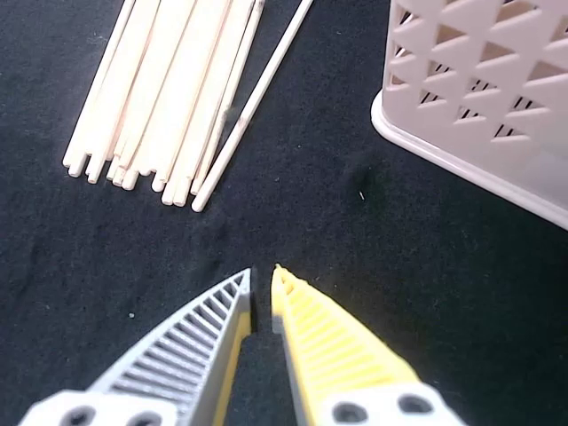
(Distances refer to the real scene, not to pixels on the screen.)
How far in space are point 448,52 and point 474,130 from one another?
0.036 m

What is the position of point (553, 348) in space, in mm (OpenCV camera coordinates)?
(103, 52, 148)

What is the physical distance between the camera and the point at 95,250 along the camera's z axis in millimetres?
190

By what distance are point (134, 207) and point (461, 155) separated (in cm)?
15.1

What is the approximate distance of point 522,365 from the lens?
148 mm

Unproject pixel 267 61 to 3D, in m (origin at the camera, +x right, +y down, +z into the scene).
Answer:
(-0.004, -0.079, 0.218)

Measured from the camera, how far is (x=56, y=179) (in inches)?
8.19

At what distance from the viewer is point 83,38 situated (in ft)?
0.806

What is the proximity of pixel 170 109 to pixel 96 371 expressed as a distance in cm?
12.9

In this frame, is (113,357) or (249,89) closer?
(113,357)

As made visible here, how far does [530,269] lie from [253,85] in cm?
15.2

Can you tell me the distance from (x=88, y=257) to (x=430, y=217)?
0.510 ft

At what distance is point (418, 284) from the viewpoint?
0.536 feet

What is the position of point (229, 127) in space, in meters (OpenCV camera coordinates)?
(-0.023, -0.041, 0.204)

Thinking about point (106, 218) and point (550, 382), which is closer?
point (550, 382)

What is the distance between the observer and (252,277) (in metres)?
0.174

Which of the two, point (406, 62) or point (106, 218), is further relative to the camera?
point (106, 218)

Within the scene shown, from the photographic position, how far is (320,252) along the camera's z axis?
17.4 centimetres

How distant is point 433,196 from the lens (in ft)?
0.579

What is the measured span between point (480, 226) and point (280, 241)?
84 mm

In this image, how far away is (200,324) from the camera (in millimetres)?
100
